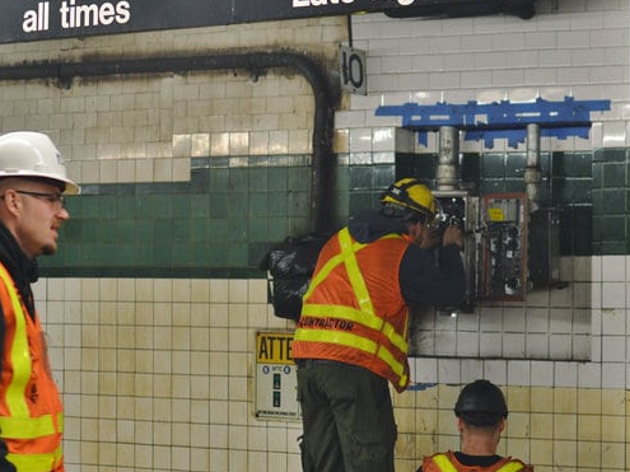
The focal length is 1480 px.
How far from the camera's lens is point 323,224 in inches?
291

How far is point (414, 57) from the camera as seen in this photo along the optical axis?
7.16 metres

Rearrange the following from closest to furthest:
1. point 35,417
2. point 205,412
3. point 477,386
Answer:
point 35,417
point 477,386
point 205,412

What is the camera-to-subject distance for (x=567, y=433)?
22.4ft

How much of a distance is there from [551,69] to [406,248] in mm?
1065

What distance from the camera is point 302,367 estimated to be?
7.04m

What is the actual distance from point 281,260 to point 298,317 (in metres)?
0.30

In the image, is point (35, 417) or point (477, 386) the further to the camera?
point (477, 386)

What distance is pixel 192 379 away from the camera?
302 inches

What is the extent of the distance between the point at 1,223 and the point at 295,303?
8.71 ft

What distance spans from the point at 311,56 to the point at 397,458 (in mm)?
2033

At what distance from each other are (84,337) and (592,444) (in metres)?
2.81

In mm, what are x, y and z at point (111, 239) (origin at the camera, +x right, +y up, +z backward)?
(-1100, -21, -7978)

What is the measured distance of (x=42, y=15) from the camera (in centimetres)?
669

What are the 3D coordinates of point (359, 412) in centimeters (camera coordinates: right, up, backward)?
(21, -82, -687)

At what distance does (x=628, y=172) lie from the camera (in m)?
6.73

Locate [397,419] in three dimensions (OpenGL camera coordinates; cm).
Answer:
(40, -89, -715)

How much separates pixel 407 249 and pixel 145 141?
177 cm

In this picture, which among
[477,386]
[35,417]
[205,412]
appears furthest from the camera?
[205,412]

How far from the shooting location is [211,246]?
303 inches

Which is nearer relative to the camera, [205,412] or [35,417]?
[35,417]

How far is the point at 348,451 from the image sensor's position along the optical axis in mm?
6906

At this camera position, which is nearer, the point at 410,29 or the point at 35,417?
the point at 35,417
